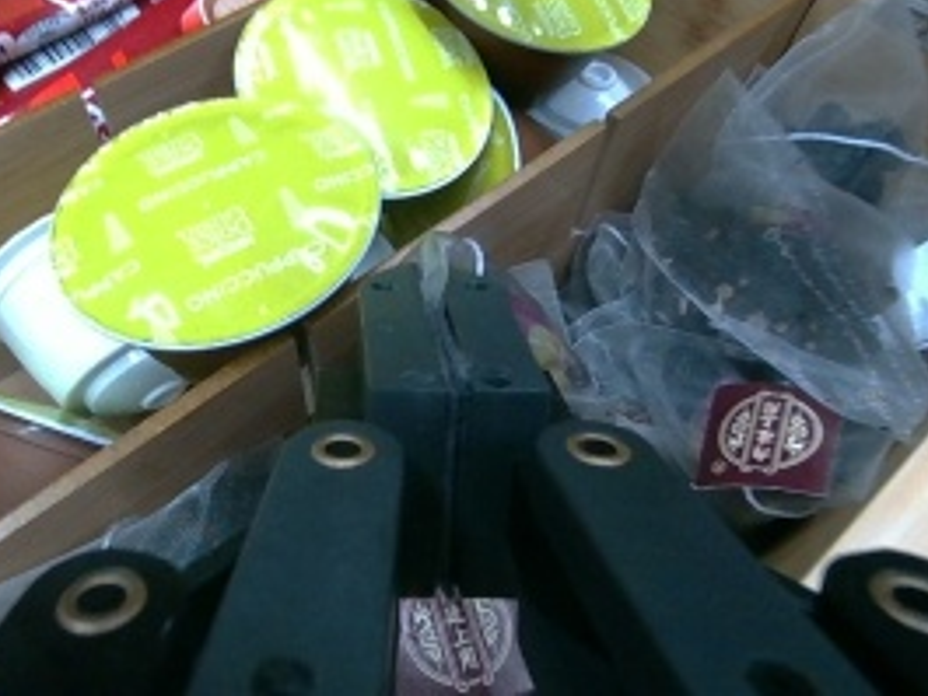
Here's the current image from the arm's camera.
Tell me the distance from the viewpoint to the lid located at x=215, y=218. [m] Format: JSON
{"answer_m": 0.117}
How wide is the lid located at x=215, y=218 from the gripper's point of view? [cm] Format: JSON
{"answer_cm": 5.1}
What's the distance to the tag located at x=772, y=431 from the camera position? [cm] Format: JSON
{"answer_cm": 11.8}
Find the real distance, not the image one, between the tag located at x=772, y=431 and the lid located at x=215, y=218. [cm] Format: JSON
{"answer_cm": 9.3}
